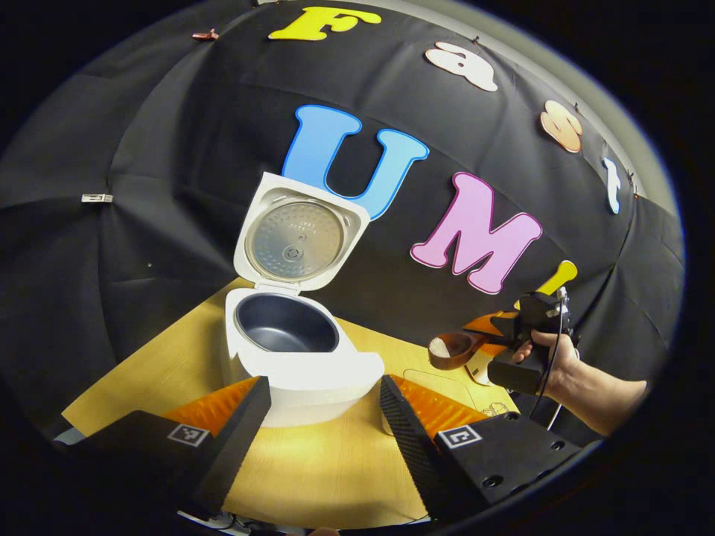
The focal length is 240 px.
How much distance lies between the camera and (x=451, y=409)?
0.093 metres

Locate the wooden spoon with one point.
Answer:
(452, 349)

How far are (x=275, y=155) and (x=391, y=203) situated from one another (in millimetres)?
318

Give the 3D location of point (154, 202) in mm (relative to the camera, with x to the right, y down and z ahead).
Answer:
(-569, -223, 475)

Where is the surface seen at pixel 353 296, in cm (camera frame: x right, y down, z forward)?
(-1.2, 9.9, 72.2)

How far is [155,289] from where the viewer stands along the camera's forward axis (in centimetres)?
56.4

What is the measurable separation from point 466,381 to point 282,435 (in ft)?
2.298

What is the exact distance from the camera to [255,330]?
468 millimetres

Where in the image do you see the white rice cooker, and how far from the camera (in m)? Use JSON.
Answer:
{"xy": [313, 375], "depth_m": 0.264}

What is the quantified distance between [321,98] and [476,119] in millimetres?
399

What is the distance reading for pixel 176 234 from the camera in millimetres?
560

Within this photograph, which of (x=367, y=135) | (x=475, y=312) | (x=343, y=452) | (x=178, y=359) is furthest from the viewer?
(x=475, y=312)

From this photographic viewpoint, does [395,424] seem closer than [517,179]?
Yes

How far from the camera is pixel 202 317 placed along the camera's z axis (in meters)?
0.490

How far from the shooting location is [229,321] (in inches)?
13.18

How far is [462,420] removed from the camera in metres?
0.080

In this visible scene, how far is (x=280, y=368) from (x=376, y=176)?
50.1 cm

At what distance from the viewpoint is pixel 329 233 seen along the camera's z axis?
477mm

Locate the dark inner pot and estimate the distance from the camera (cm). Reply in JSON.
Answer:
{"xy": [287, 323], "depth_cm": 51.1}

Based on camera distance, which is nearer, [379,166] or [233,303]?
[233,303]
